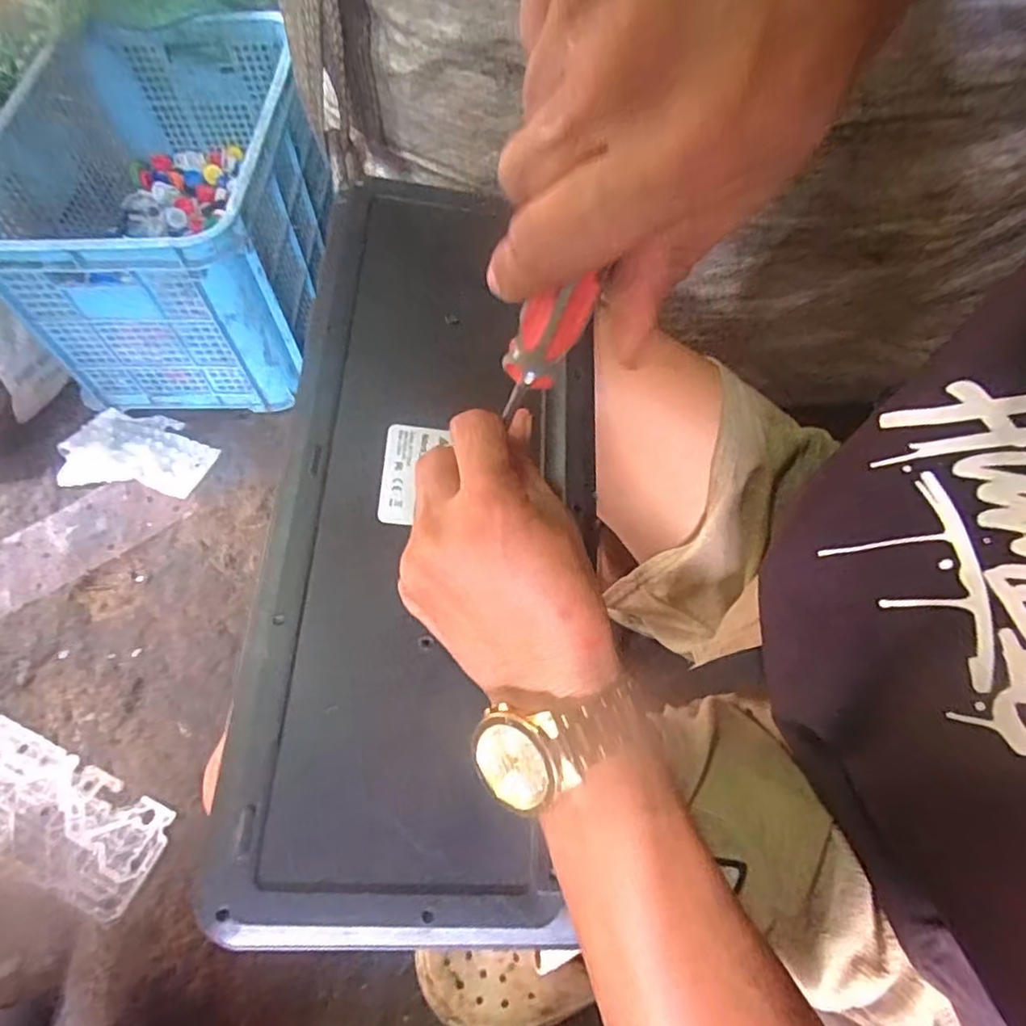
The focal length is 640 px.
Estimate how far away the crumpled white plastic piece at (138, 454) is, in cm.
93.3
